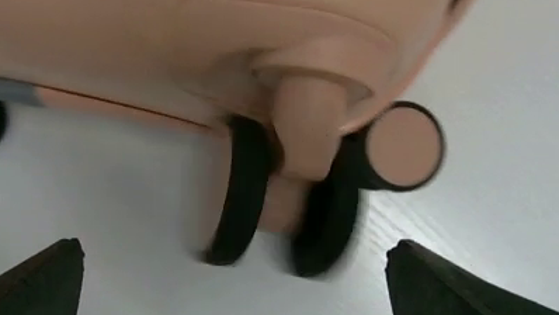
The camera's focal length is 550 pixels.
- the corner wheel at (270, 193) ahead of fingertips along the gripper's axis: 4 cm
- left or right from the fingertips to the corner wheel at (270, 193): Right
